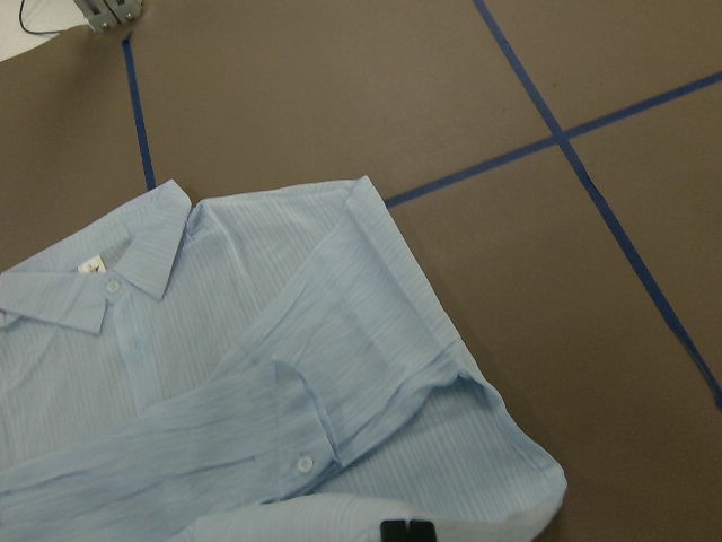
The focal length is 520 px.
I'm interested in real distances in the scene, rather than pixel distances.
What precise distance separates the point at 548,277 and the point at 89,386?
1.346 ft

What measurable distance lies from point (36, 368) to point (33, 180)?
0.23m

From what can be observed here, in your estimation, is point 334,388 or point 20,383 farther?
point 20,383

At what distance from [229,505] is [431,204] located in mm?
304

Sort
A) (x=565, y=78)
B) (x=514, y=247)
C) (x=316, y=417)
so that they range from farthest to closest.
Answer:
(x=565, y=78) → (x=514, y=247) → (x=316, y=417)

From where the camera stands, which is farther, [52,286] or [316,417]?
[52,286]

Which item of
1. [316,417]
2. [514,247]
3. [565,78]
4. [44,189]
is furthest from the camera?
[44,189]

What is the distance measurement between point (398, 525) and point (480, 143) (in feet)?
1.28

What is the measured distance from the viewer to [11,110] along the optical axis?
63.0 cm

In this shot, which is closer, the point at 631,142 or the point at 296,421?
the point at 296,421

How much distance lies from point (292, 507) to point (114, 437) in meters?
0.25

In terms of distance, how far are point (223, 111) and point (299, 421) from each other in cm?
34.5

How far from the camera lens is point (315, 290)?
1.529 feet

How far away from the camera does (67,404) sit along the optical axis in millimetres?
458

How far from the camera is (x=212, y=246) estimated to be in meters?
0.50

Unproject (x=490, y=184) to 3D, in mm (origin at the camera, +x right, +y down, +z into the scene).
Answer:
(117, -78, 479)

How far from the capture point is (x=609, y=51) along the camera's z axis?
513 millimetres

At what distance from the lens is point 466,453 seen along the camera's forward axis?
394mm

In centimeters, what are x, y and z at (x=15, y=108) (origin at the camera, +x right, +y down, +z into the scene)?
(-42.1, -19.4, 63.0)

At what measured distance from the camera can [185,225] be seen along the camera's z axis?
51.6 cm

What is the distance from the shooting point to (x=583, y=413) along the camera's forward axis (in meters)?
0.39

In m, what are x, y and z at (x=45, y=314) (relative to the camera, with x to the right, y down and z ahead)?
(-0.304, 0.043, 0.500)

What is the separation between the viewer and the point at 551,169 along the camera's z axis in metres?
0.47
